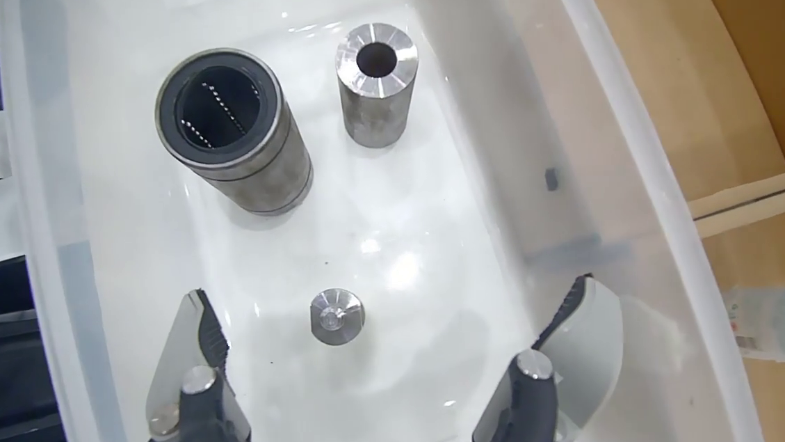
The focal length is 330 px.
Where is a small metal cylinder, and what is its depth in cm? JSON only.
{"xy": [223, 117], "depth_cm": 14.8}
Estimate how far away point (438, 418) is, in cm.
18.4
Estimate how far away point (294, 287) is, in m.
0.188
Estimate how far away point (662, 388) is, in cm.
11.4
